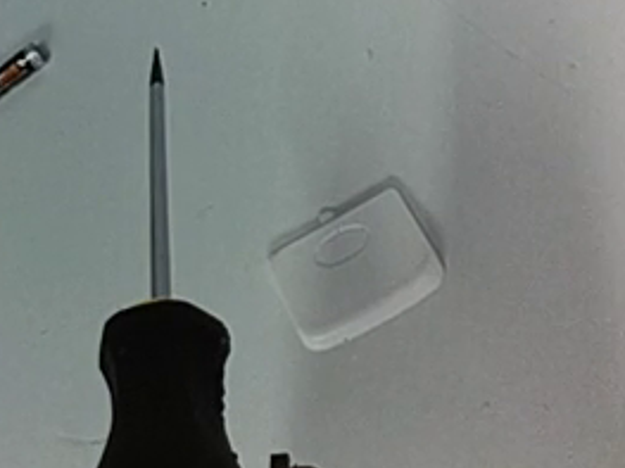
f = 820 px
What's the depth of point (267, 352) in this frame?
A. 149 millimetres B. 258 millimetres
B. 258 millimetres

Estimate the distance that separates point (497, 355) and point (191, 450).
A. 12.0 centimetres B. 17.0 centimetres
B. 17.0 centimetres

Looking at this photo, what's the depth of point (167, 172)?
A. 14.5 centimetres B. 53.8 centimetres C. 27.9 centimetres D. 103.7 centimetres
C. 27.9 centimetres

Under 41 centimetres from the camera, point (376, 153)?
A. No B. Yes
B. Yes

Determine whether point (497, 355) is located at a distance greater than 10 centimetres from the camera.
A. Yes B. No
A. Yes

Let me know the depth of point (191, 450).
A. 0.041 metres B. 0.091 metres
B. 0.091 metres

